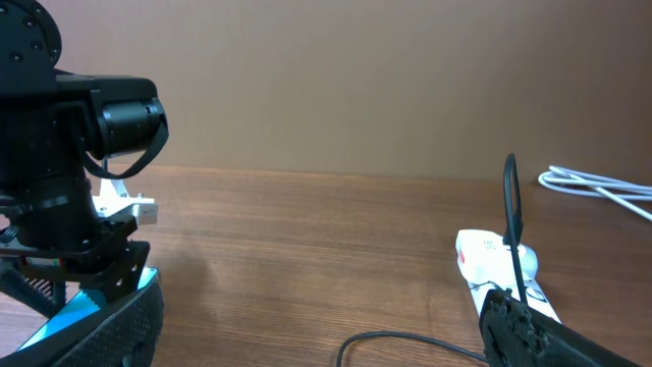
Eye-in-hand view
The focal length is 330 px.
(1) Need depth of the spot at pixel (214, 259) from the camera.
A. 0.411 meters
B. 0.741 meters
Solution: A. 0.411 meters
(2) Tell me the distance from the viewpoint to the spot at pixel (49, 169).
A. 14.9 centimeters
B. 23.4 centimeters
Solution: B. 23.4 centimeters
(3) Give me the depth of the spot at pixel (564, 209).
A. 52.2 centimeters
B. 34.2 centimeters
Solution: A. 52.2 centimeters
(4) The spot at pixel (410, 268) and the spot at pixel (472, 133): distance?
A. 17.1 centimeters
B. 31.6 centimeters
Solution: B. 31.6 centimeters
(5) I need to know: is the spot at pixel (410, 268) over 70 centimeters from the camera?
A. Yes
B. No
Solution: B. No
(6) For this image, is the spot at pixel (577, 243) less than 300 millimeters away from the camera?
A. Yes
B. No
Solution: B. No
